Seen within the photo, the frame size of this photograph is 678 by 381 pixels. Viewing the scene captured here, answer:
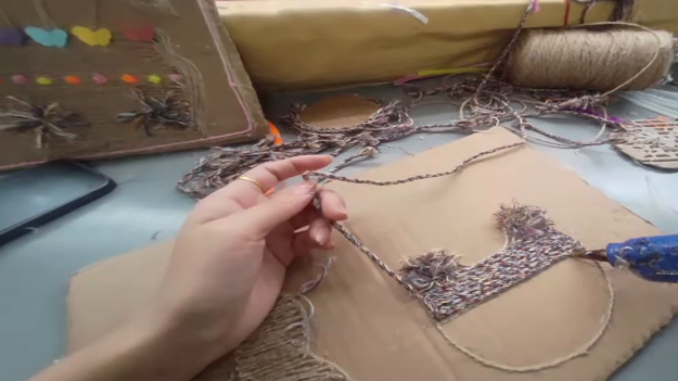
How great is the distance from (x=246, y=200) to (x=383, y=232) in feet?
0.295

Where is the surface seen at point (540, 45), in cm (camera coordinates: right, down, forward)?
(19.2, -19.0, 28.1)

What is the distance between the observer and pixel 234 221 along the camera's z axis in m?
0.182

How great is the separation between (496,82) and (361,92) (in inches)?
6.04

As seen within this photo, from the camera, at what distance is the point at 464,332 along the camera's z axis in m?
0.181

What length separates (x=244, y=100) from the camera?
1.073 ft

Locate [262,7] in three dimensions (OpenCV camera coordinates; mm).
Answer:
(-60, -201, 297)

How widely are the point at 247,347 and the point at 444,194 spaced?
0.161m

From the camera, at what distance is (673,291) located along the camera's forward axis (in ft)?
0.530

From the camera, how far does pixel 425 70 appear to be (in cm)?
37.2

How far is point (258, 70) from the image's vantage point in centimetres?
34.7

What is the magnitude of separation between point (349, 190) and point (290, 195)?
0.265ft

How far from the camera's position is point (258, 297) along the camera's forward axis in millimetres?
199

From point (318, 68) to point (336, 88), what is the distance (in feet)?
0.154

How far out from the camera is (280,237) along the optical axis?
0.225 meters

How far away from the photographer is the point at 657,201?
0.690ft

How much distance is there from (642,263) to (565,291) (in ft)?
0.163

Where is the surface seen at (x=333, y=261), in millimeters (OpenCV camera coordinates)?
(0, 57, 229)
